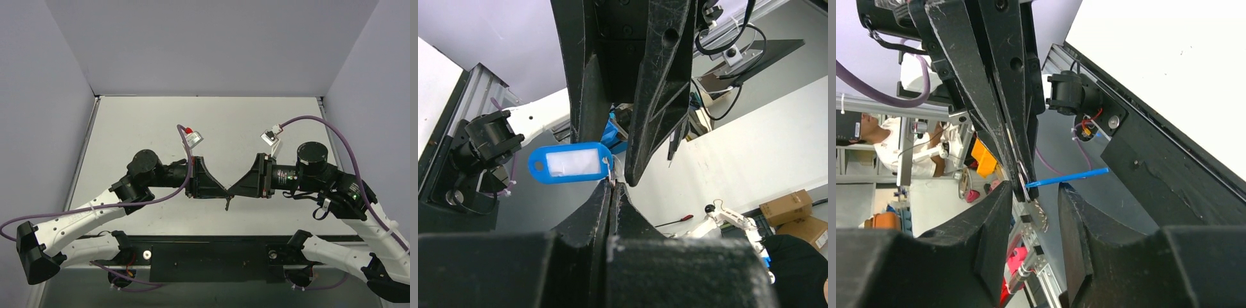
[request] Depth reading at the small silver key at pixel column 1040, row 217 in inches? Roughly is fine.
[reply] approx. 31 in
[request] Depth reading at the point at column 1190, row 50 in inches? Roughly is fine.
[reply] approx. 17 in
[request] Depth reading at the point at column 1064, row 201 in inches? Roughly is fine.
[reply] approx. 4 in
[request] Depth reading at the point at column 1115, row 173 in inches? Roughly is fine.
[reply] approx. 22 in
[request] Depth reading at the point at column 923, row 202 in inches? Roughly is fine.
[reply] approx. 112 in
